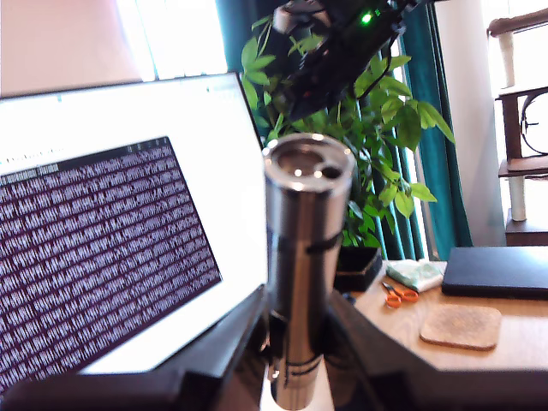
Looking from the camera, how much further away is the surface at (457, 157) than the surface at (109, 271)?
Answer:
198 cm.
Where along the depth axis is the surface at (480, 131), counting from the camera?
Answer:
235 cm.
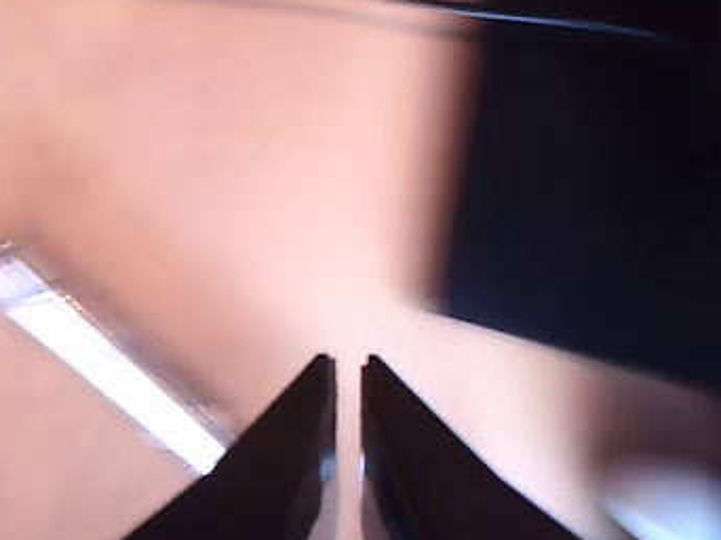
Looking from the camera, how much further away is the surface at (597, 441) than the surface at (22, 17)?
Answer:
11 cm.
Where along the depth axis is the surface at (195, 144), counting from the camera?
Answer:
31 cm.
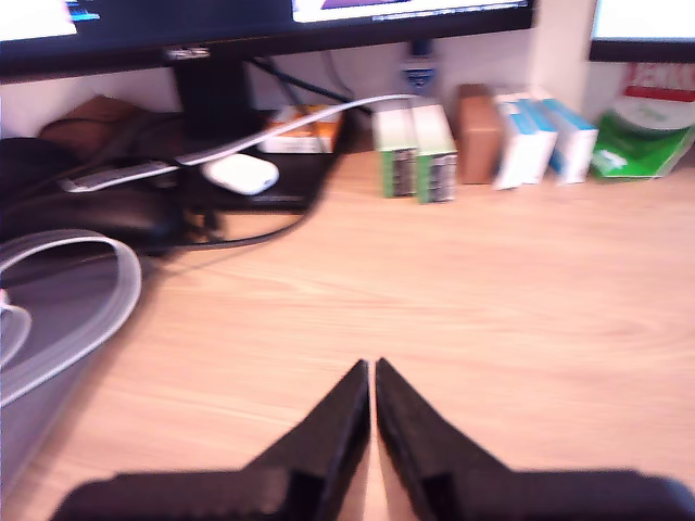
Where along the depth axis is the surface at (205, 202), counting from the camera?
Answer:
44 cm.
